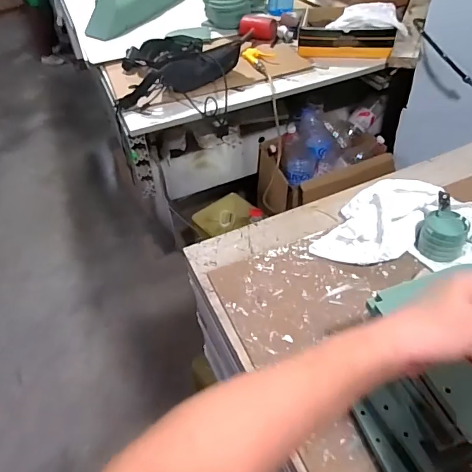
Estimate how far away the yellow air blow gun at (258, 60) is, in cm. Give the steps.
Opposite edges: (241, 52), (274, 63)
Actual size ~ 11.6 cm
Size in pixels = sqrt((274 - 241)**2 + (63 - 52)**2) = 35 px
Focal length ~ 420 px
Distance = focal length * actual size / size in pixels = 420 * 11.6 / 35 = 139.2 cm
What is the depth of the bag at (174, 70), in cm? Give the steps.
Opposite edges: (117, 101), (240, 55)
Actual size ~ 42.7 cm
Size in pixels = sqrt((240 - 117)**2 + (101 - 55)**2) = 131 px
Distance = focal length * actual size / size in pixels = 420 * 42.7 / 131 = 136.9 cm
